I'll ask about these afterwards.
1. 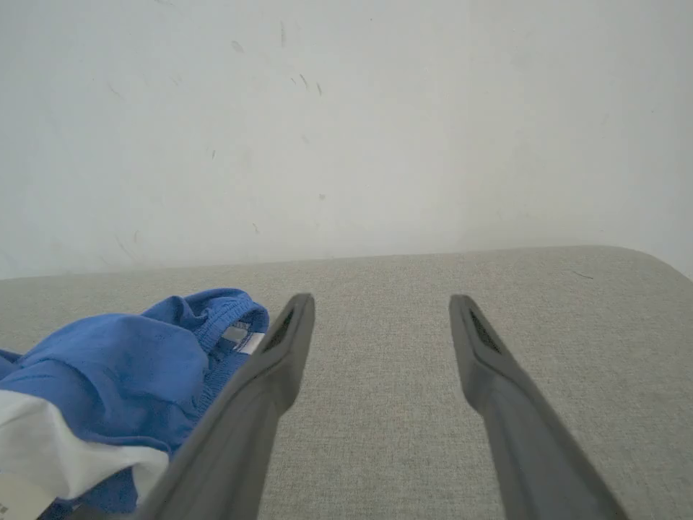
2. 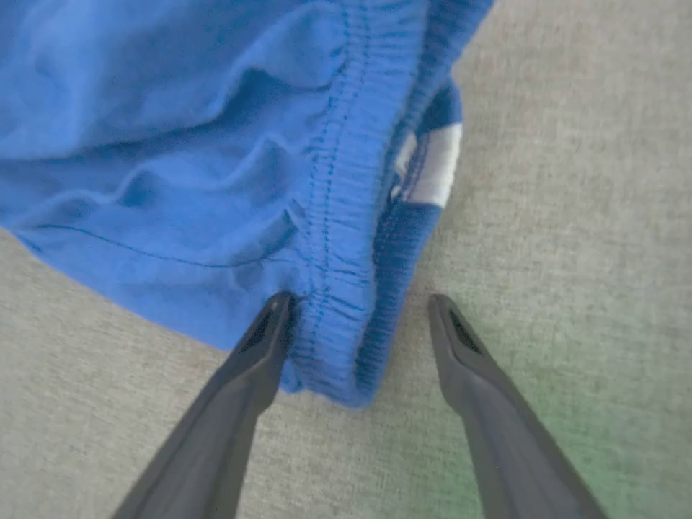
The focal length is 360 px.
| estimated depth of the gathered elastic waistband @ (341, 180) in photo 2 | 92 millimetres |
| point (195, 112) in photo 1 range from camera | 529 millimetres |
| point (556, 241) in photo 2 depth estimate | 98 millimetres |
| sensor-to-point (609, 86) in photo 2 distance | 105 millimetres |
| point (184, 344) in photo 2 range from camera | 120 millimetres |
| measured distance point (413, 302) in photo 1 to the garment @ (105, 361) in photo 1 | 243 millimetres |
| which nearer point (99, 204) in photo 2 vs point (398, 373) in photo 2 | point (398, 373) in photo 2 |
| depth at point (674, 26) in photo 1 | 370 millimetres |
